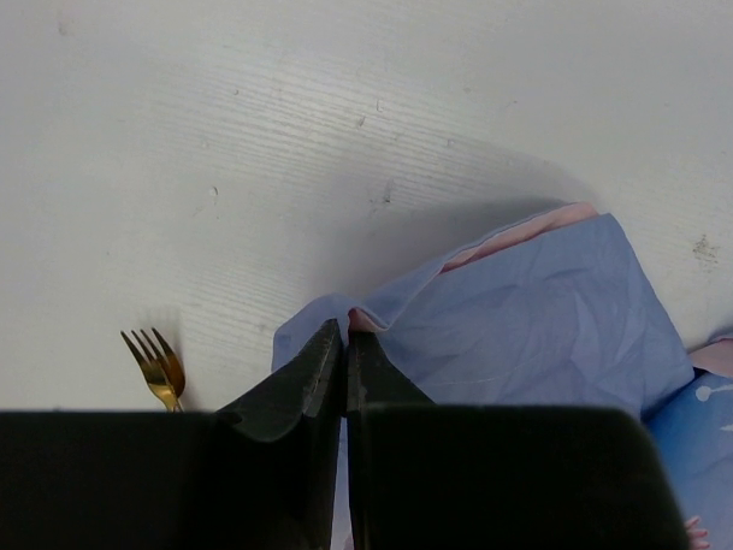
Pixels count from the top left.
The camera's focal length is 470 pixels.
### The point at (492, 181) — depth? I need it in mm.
261

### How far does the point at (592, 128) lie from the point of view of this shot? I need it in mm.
256

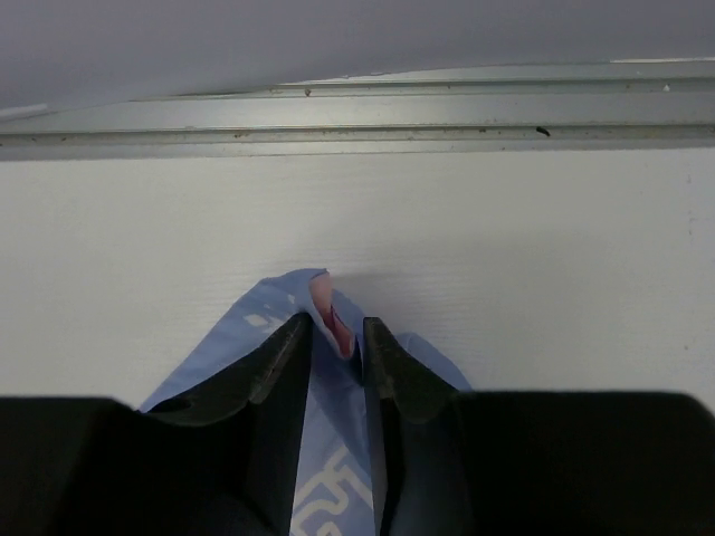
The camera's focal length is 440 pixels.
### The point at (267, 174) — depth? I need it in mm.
259

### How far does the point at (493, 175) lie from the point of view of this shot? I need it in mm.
248

